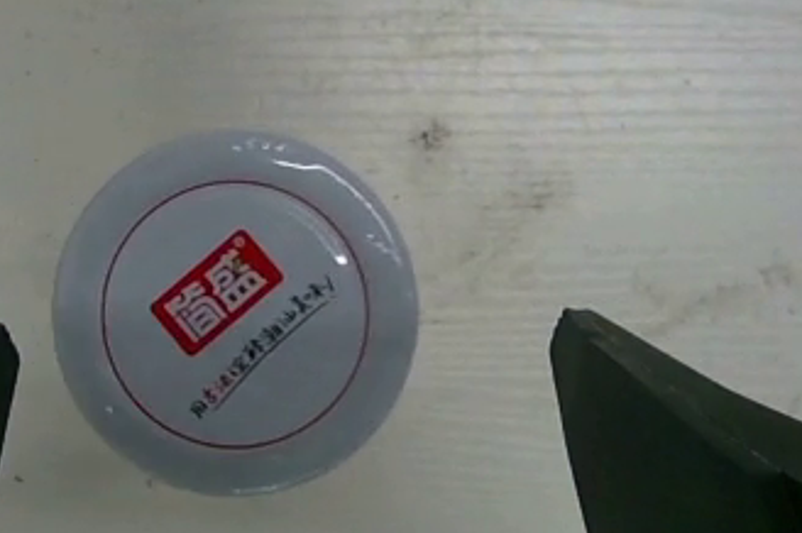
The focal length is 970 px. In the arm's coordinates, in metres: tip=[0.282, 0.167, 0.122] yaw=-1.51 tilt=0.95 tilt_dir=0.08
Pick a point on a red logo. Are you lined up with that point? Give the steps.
Red logo: at (235, 277)
Spot straight below the gripper: (283, 335)
Error right in the image ≈ -0.007 m
Error up in the image ≈ 0.009 m
Image right, in the arm's axes = (cos(yaw), sin(yaw)) = (cos(-1.51), sin(-1.51)) = (0.061, -0.998)
Image up, in the arm's axes = (-sin(yaw), cos(yaw)) = (0.998, 0.061)
Move = error right · image right + error up · image up = -0.007 · (0.061, -0.998) + 0.009 · (0.998, 0.061) = (0.009, 0.008) m
Target = tip + move = (0.282, 0.167) + (0.009, 0.008) = (0.291, 0.175) m
Distance to move = √(0.009² + 0.008²) = 0.012 m
Lined up (within 0.02 m)? 0.012 < 0.02, so yes
